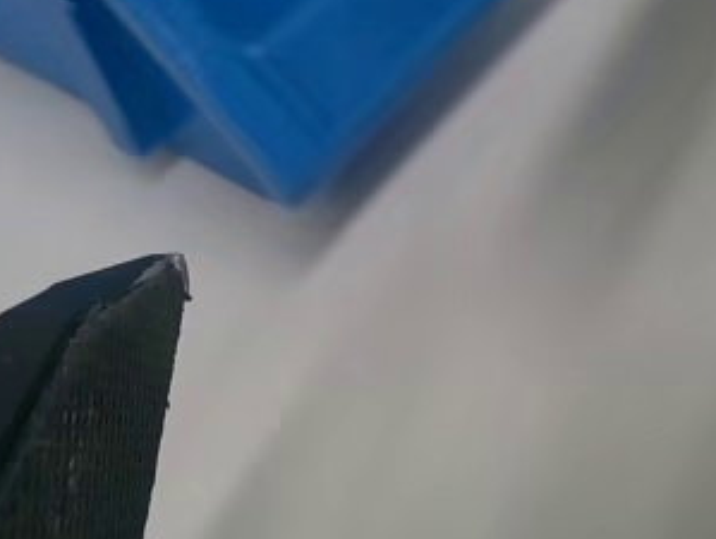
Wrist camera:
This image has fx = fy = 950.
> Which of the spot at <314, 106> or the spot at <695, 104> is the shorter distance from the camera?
The spot at <314, 106>.
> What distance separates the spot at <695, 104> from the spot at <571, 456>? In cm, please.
Roughly 9.1 cm.
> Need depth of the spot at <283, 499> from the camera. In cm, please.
Roughly 17.3 cm.
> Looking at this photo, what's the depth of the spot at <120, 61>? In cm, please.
Roughly 19.4 cm.
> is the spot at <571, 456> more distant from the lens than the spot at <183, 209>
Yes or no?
No.
